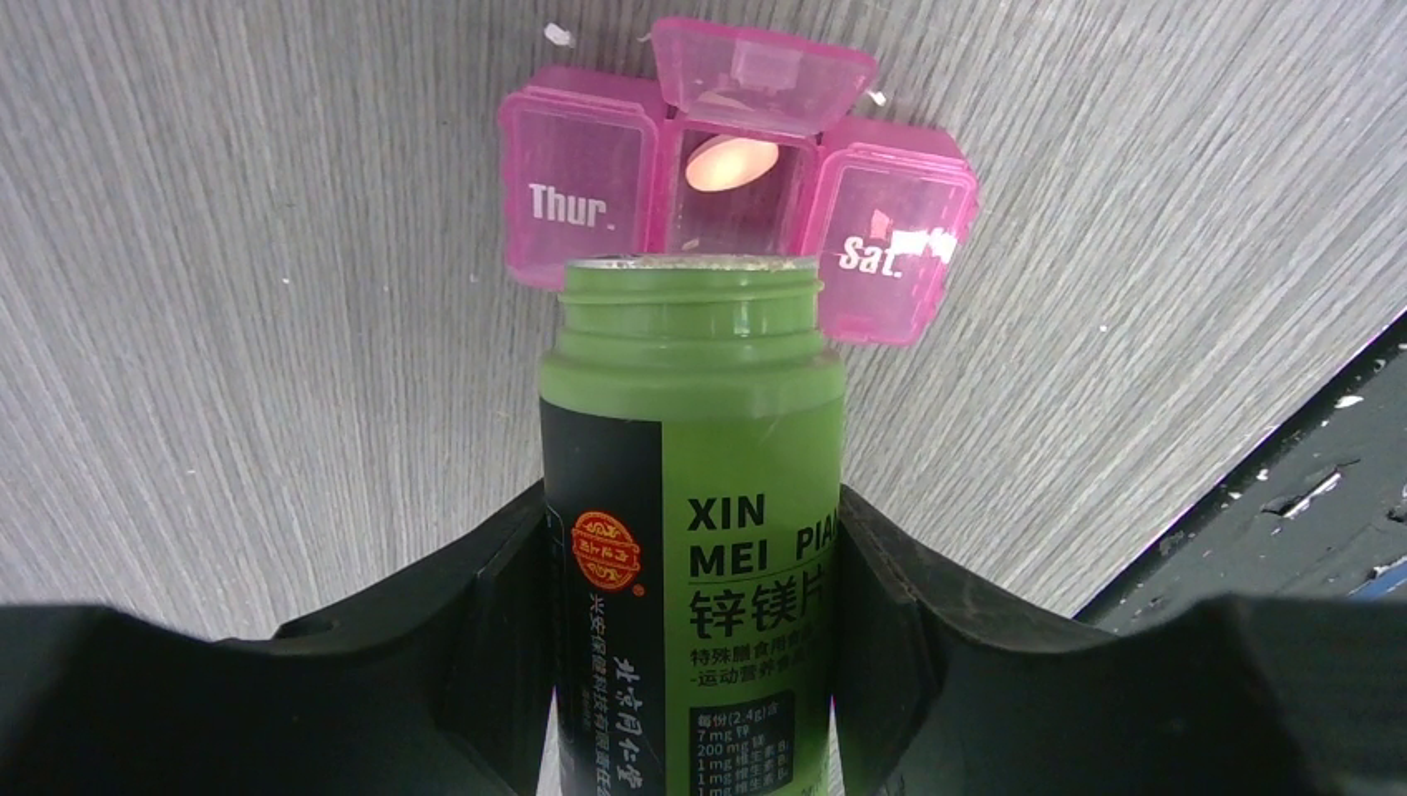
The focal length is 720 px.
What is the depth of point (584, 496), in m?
0.101
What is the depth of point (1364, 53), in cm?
12.5
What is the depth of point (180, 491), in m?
0.239
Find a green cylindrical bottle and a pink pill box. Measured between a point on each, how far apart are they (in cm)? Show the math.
Green cylindrical bottle: at (691, 368), depth ≈ 9.4 cm
Pink pill box: at (861, 199), depth ≈ 12.6 cm
Difference in the image plane ≈ 4.3 cm
Depth difference = 12.6 - 9.4 = 3.2 cm
Total distance = √(difference in the image plane² + depth difference²) = √(4.3² + 3.2²) = 5.4 cm
